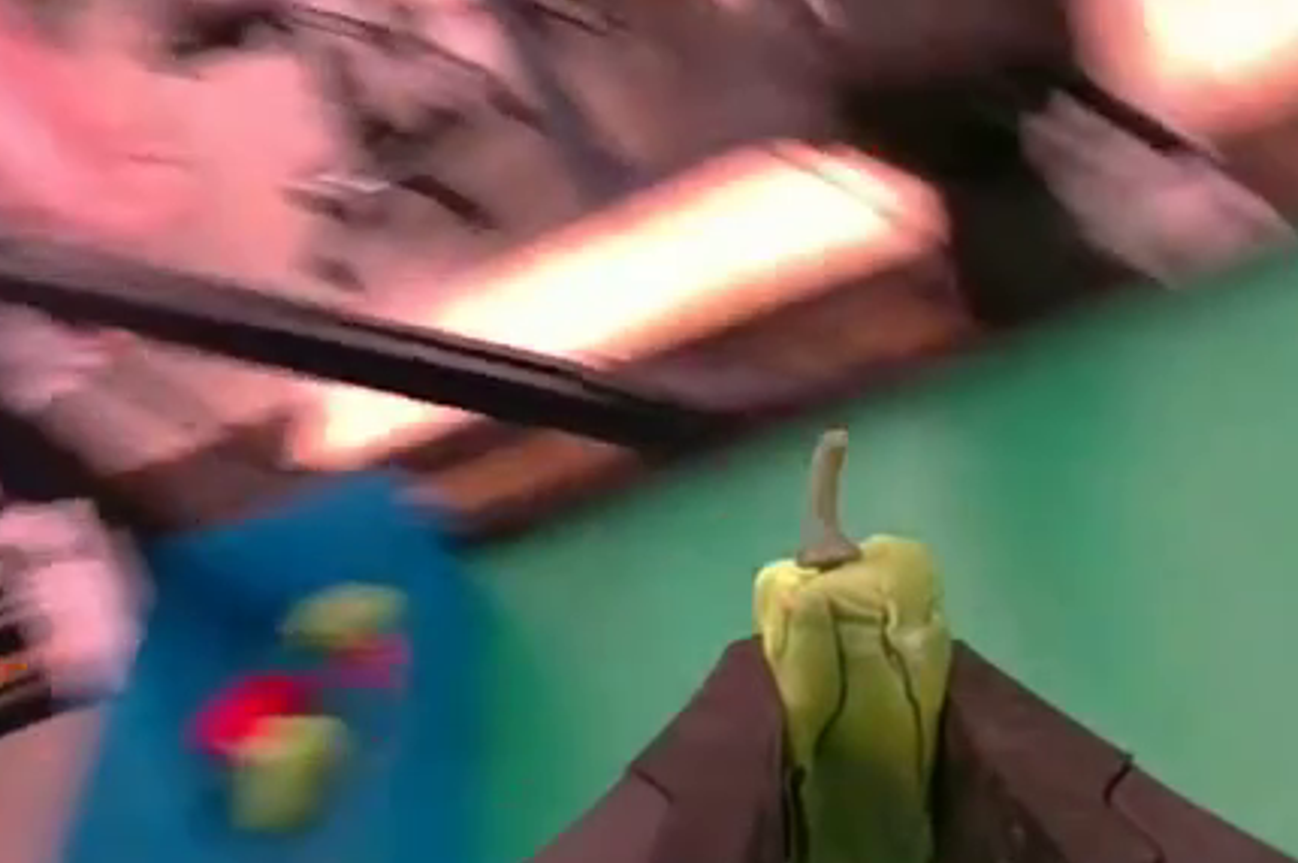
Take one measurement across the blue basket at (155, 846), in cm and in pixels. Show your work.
Physical span ≈ 13.2 cm
Edges: (128, 686), (475, 686)
Span in pixels = 475 - 128 = 347 px
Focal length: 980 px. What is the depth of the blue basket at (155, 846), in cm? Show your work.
Distance = focal length · physical span / span in pixels = 980 · 13.2 / 347 = 37.3 cm
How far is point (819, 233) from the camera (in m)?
0.41
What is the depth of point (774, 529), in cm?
36.1
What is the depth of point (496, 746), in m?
0.35
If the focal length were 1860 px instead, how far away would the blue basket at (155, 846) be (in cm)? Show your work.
Distance = focal length · physical span / span in pixels = 1860 · 13.2 / 347 = 70.8 cm
